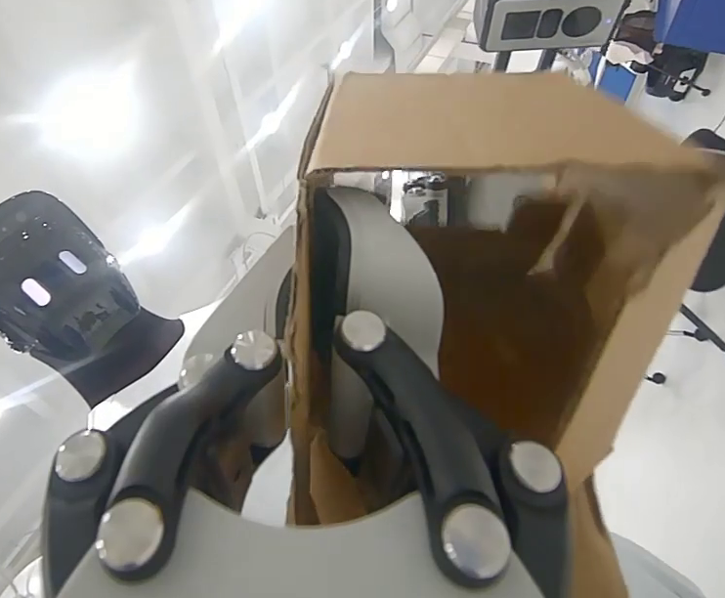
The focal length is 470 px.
For the point at <203, 548> versus the carton at <494, 145>, the deeper object is the carton at <494, 145>.
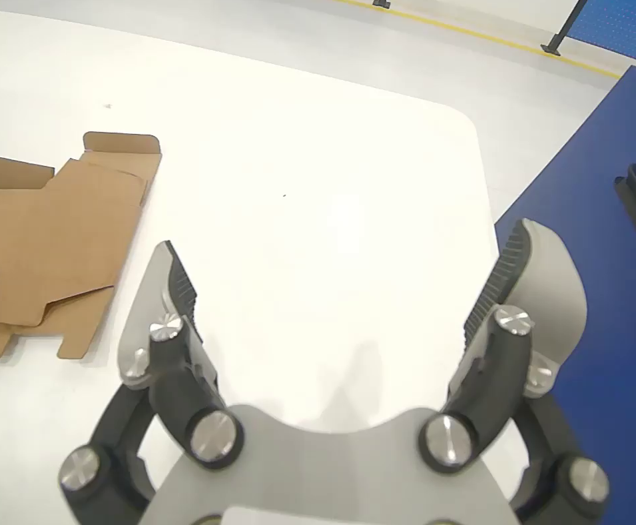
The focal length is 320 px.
For the point at <533, 34> versus the point at <273, 71>, the deeper object is the point at <533, 34>.
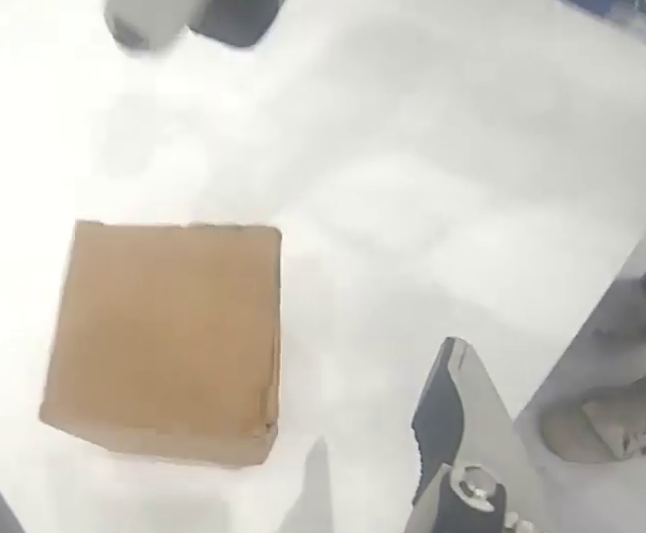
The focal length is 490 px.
For the point at <514, 487> versus the carton at <167, 341>, the deeper object is the carton at <167, 341>.
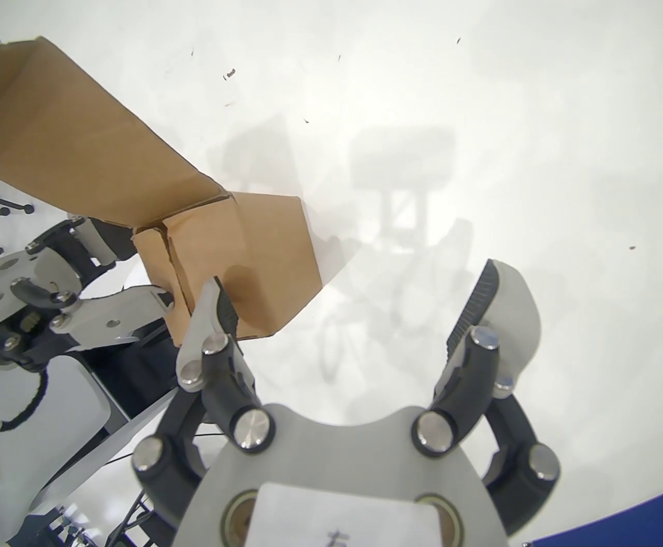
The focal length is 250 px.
For the carton at <247, 250> versus the point at <608, 382>, the deeper object is the point at <608, 382>.
